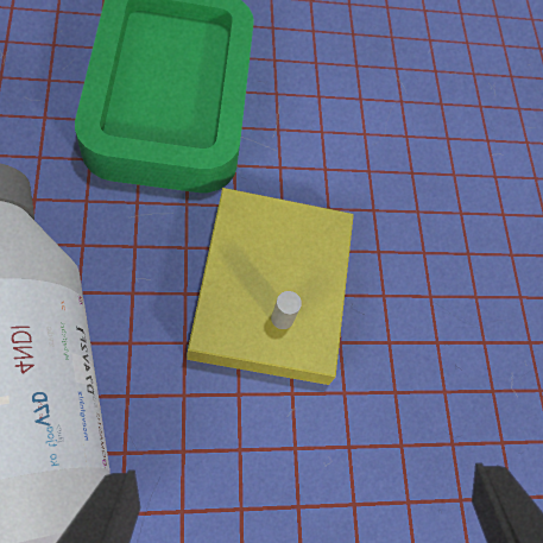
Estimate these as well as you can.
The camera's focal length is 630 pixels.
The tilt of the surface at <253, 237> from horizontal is 0°.
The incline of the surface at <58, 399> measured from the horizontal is 42°.
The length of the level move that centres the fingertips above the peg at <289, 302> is 0.07 metres.
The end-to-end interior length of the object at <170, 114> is 0.07 metres.
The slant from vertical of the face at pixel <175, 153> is 90°.
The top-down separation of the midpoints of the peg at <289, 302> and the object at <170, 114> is 0.11 metres.
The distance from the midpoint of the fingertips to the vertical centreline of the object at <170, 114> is 0.17 metres.
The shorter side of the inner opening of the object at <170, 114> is 0.04 metres.
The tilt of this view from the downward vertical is 26°.
